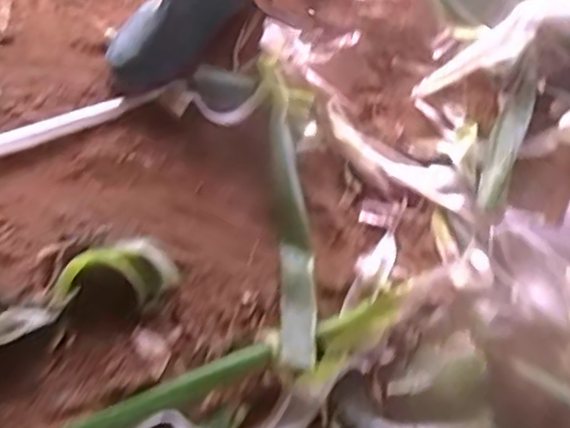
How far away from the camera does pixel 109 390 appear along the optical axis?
0.651m

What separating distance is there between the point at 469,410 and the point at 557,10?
16.96 inches

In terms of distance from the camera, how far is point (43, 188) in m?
0.753

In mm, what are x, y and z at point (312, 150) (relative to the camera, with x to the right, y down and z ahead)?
(31, -70, 749)

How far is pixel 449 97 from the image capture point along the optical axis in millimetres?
753

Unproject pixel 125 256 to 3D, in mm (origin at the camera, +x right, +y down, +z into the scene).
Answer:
(-161, 43, 700)

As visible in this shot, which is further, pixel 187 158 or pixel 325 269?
pixel 187 158

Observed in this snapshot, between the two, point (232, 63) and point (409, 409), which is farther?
point (232, 63)

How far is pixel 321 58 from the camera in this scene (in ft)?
2.518

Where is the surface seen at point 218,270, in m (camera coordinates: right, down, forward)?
(-0.068, 0.058, 0.703)

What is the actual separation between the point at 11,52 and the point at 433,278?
1.832ft

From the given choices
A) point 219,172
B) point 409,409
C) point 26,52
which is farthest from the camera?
point 26,52

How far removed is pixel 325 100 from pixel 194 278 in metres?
0.240

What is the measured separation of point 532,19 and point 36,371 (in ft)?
2.043

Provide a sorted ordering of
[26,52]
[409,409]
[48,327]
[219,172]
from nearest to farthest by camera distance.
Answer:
[409,409], [48,327], [219,172], [26,52]

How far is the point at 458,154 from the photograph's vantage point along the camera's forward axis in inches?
28.12

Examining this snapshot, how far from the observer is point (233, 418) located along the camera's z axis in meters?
0.620

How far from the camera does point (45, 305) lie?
675 mm

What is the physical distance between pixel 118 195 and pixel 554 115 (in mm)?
481

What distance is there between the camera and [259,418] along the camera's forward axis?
0.623 m

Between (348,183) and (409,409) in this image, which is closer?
(409,409)

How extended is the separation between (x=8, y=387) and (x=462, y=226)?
0.464 m

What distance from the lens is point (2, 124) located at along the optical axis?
782 mm
